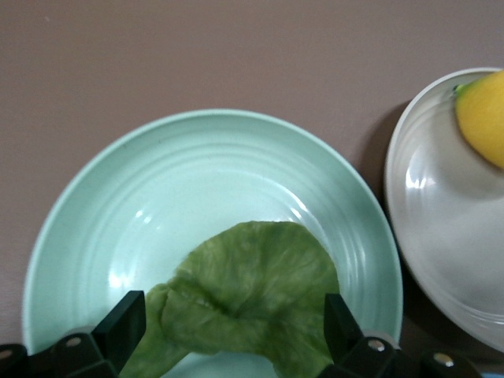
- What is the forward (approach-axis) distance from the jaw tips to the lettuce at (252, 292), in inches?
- 0.5 inches.
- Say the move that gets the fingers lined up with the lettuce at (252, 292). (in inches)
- 0.4 inches to the right; 0.1 inches up.
